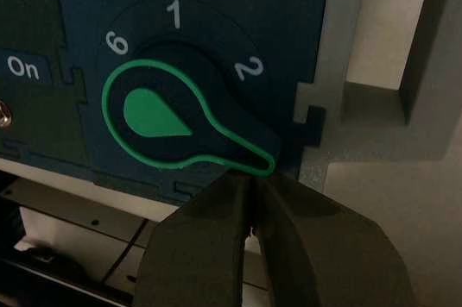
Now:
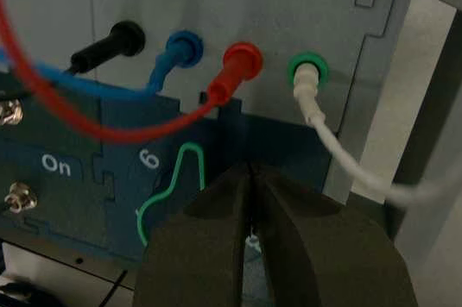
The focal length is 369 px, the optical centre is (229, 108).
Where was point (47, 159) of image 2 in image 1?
[13, 61]
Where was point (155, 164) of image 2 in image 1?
[123, 48]
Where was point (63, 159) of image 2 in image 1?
[28, 59]
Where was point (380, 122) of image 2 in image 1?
[394, 14]
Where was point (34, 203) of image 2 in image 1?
[8, 119]
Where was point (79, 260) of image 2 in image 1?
[95, 222]
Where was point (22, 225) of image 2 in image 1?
[3, 149]
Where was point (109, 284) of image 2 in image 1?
[123, 243]
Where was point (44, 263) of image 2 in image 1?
[62, 226]
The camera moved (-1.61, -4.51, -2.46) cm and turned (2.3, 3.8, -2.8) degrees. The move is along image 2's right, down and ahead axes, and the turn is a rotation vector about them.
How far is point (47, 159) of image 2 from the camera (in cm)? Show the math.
Same point in image 1: (13, 61)
Lens distortion: small
Corrected for the turn = (13, 61) rotated by (-2.3, -3.8, 2.8) degrees = (-18, 63)
Shift in y = 63 - 159 = -96 px
Pixels from centre = 63 - 108 = -45 px
Depth = (focal length × move down - pixels from centre × move ahead) / shift = (369 × (-4.51) - (-45) × (-2.46)) / (-96) = (-1664.19 - 110.7) / (-96) = -1774.89 / (-96) = 18.5 cm
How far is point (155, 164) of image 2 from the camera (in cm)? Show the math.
Same point in image 1: (123, 48)
Lens distortion: small
Corrected for the turn = (123, 48) rotated by (-2.3, -3.8, 2.8) degrees = (99, 56)
Shift in y = 56 - 164 = -108 px
Pixels from centre = 56 - 108 = -52 px
Depth = (focal length × move down - pixels from centre × move ahead) / shift = (369 × (-4.51) - (-52) × (-2.46)) / (-108) = (-1664.19 - 127.92) / (-108) = -1792.11 / (-108) = 16.6 cm
